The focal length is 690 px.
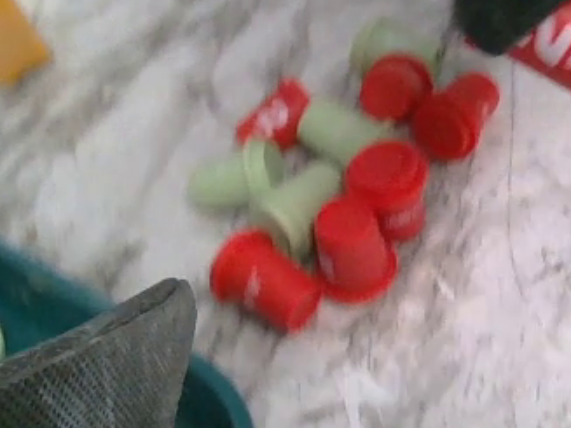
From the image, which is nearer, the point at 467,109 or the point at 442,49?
the point at 467,109

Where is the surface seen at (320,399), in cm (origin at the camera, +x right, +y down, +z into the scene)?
(1.5, 7.5, 27.8)

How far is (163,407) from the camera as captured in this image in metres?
0.136

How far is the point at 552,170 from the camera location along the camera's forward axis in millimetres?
315

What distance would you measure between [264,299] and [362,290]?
1.63 inches

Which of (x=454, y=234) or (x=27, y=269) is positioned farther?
(x=454, y=234)

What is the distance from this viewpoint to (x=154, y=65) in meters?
0.459

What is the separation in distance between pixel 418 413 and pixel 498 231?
9.3cm

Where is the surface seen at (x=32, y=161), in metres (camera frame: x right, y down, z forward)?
(-0.148, -0.031, 0.430)

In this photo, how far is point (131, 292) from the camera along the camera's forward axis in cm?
34.3

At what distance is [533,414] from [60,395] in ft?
0.658

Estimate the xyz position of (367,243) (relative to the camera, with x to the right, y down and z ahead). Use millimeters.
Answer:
(34, 12, 276)

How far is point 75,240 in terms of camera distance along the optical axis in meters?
0.376

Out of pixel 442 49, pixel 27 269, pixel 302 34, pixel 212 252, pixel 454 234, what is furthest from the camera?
pixel 302 34

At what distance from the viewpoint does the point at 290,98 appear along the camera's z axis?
13.89 inches

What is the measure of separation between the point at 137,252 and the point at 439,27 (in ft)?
0.715

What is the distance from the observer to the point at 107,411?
4.38 inches

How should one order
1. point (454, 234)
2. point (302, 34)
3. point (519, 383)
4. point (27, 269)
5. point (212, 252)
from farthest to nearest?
point (302, 34) → point (212, 252) → point (454, 234) → point (27, 269) → point (519, 383)

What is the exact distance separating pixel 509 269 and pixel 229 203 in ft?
0.447

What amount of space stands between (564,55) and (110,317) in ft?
0.396

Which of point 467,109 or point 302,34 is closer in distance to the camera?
point 467,109

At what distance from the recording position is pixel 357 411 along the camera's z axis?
0.886 ft

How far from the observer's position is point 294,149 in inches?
14.55
